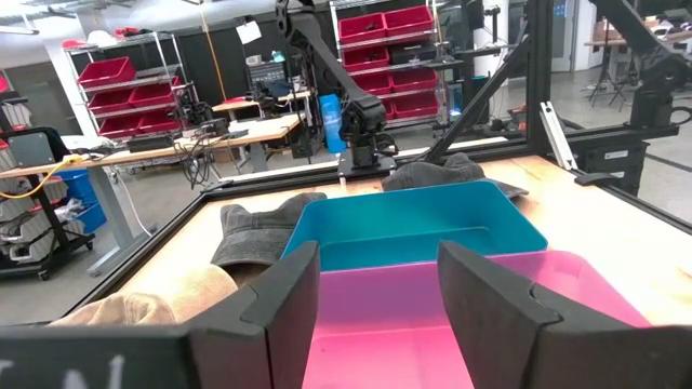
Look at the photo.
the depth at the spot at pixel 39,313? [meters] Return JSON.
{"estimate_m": 2.213}
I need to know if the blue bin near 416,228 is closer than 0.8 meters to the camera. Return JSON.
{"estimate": true}
